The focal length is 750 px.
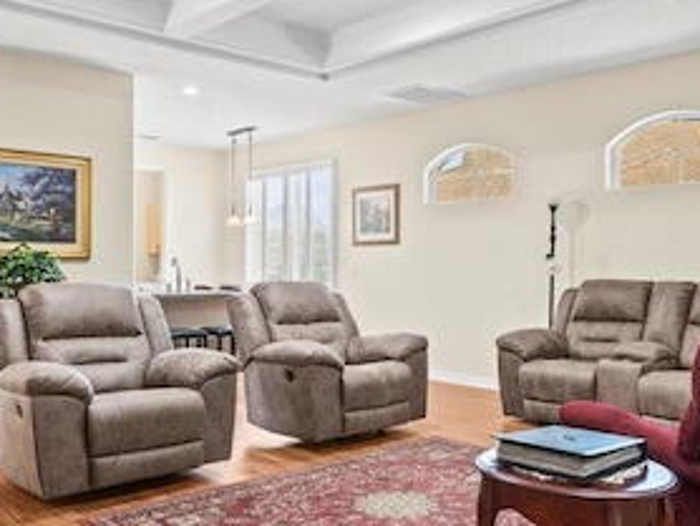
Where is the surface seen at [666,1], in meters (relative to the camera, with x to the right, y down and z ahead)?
(1.97, -1.63, 4.55)

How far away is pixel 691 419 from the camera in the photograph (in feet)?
7.33

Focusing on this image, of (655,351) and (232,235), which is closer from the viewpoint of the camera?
(655,351)

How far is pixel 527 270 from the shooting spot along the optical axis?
6.79 metres

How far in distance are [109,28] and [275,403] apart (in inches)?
111

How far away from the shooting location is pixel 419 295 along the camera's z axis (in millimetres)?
7851

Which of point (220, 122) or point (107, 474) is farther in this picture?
point (220, 122)

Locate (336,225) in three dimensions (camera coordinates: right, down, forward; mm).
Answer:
(-132, -446, 8944)

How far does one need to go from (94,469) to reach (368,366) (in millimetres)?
1835

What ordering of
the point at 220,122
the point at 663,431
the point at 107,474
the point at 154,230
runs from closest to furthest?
the point at 663,431
the point at 107,474
the point at 220,122
the point at 154,230

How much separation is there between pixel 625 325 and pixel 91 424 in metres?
3.70

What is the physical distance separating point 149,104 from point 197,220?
10.9 ft

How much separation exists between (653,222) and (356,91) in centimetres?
292

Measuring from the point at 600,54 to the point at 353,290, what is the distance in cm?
399

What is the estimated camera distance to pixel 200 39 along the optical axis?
222 inches

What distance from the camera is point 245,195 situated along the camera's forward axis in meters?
10.5

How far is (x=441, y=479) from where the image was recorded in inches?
154

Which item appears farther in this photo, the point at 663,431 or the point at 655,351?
the point at 655,351

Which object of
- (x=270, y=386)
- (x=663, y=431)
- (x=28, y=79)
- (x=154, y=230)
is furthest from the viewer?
(x=154, y=230)

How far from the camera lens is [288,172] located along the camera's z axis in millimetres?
9794

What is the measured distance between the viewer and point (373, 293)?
8407 millimetres

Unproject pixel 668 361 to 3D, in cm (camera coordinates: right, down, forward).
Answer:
(211, 65, 482)

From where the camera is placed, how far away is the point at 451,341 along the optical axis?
7.46m
